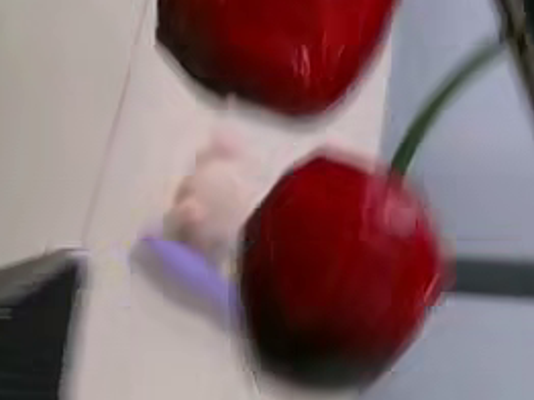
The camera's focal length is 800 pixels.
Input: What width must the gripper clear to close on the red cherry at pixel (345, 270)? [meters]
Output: Just about 0.022 meters.
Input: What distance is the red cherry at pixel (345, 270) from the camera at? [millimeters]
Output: I'd say 84 millimeters.
